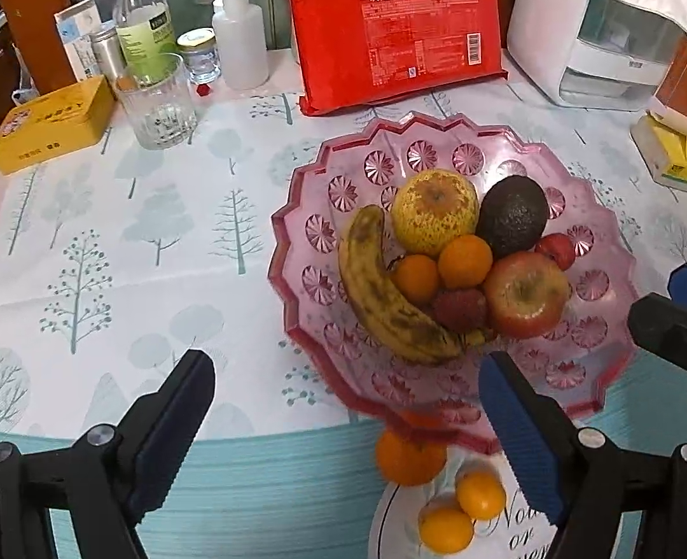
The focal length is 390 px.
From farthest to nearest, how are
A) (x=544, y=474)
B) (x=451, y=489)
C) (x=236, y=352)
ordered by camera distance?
1. (x=236, y=352)
2. (x=451, y=489)
3. (x=544, y=474)

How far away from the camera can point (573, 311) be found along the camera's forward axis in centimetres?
26.9

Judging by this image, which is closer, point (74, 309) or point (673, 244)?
point (74, 309)

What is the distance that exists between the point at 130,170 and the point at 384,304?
32.3 centimetres

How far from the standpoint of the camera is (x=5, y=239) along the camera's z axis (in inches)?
12.94

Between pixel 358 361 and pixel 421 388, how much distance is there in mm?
45

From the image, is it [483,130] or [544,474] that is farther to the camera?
[483,130]

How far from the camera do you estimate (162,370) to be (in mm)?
274

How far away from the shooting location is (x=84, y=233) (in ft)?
1.10

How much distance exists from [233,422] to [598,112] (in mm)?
619

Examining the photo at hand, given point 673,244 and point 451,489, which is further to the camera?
point 673,244

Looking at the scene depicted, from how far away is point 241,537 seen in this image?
0.22 m

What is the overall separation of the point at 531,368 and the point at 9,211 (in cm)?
57.5

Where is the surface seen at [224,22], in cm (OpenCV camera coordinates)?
(-14.0, -29.7, 37.0)

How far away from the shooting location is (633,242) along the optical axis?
34.4cm

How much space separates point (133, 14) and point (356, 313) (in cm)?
44.0

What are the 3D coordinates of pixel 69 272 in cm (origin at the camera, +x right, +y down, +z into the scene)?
(-26.6, -0.2, 31.2)

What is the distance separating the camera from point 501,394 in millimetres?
98

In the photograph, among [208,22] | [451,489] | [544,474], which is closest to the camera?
[544,474]

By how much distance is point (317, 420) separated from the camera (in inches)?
10.32

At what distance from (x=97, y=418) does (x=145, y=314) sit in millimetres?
97

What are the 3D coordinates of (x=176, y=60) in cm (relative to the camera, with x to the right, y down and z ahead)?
(-20.1, -25.9, 38.5)

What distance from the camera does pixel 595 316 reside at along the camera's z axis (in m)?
0.25
